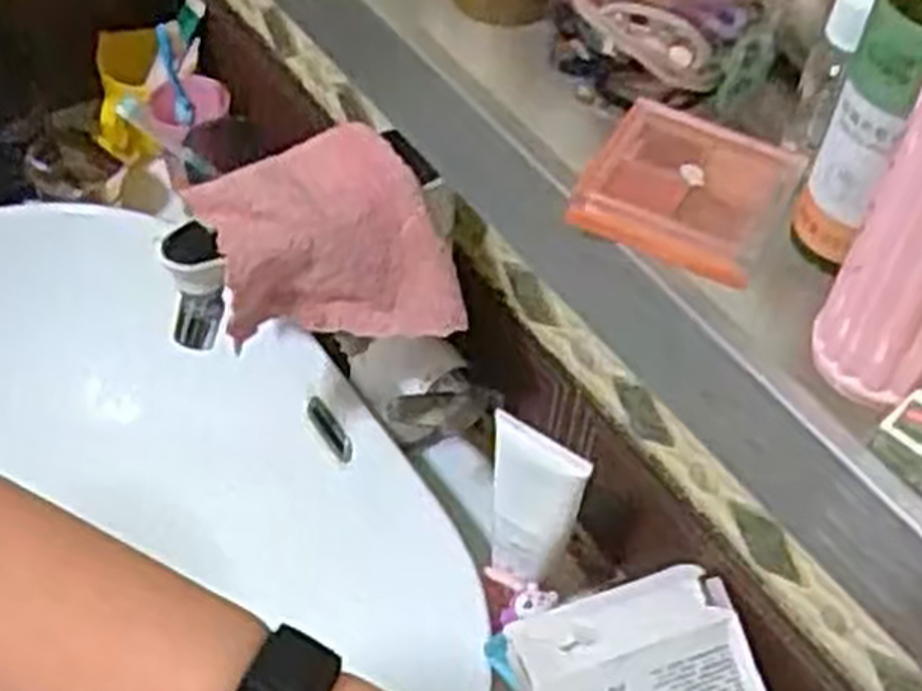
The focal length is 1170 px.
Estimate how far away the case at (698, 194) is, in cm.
38.3
